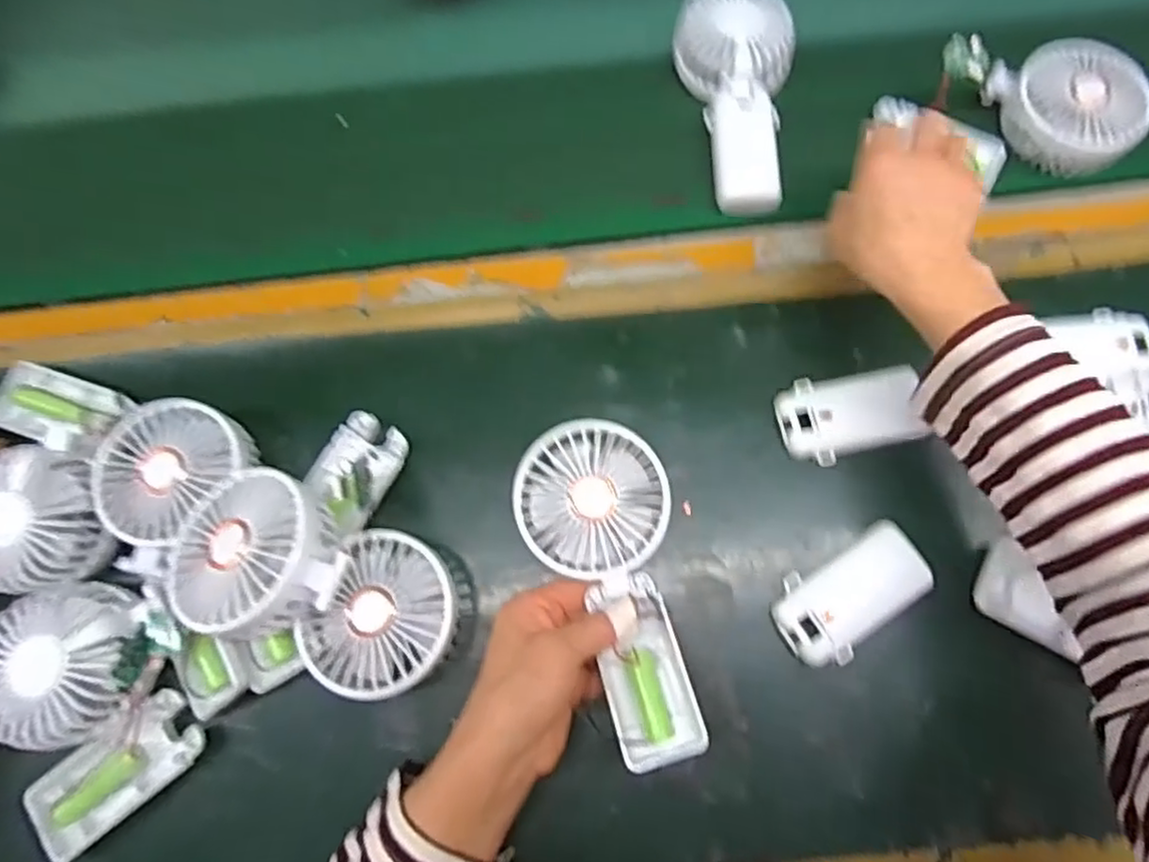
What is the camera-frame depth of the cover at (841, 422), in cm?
44.0
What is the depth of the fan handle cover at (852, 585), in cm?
40.8
